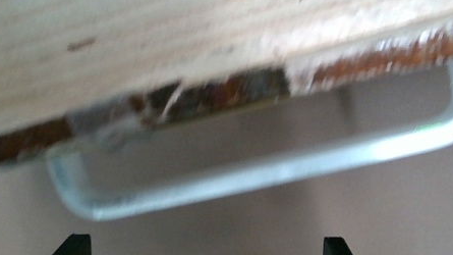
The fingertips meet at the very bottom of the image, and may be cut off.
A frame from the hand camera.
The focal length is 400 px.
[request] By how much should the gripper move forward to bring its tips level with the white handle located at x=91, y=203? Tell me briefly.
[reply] Something like 0.006 m.
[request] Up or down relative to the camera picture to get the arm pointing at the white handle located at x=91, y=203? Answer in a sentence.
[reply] Go up.
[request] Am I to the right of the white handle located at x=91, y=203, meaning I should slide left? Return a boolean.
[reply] True
